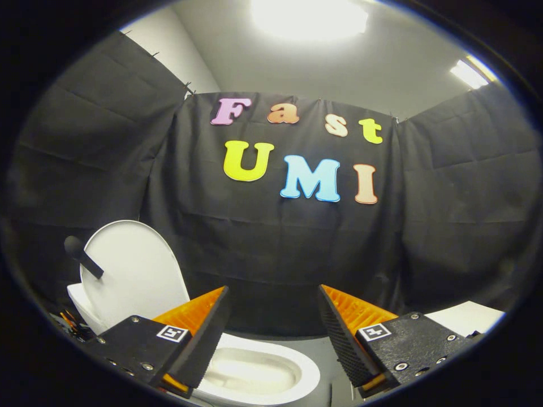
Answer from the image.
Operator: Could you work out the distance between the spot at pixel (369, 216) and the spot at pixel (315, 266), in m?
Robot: 0.503 m
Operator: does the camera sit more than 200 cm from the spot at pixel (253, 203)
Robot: No
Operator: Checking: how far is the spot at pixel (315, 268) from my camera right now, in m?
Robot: 1.010 m
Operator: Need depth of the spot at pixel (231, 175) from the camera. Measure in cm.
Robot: 113.4 cm
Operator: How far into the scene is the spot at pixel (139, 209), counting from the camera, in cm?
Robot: 98.2 cm
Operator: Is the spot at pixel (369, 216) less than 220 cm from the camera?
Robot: Yes
